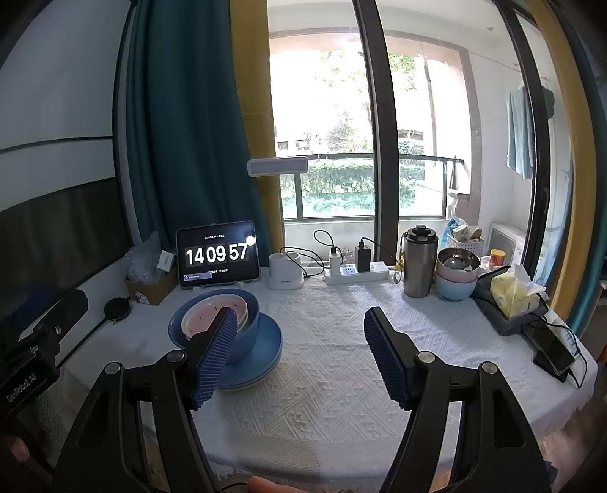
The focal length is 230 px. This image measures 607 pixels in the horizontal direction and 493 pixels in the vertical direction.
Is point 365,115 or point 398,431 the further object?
point 365,115

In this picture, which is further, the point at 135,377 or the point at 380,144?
the point at 380,144

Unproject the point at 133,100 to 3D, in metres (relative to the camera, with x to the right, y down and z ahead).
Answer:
(-0.519, -0.461, 0.478)

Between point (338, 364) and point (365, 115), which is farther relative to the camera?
point (365, 115)

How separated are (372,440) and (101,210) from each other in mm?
792

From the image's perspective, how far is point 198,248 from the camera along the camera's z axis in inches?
25.50

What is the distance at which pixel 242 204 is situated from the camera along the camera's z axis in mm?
665

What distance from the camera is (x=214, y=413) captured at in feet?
0.900

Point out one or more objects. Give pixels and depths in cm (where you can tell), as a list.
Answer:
- steel flask (419,263): 49.8 cm
- metal bowl (457,259): 49.7 cm
- tissue pack (513,293)

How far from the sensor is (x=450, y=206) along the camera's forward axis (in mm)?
2018

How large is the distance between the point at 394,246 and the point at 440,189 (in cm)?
180.5

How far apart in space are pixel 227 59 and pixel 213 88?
4.02 inches

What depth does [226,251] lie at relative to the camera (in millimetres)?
663

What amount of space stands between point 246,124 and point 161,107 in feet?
0.975

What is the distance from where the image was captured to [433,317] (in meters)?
0.449

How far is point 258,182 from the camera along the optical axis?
631 millimetres

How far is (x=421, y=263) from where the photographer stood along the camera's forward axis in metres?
0.496

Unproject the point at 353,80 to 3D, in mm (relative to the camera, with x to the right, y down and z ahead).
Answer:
(193, -606, 675)
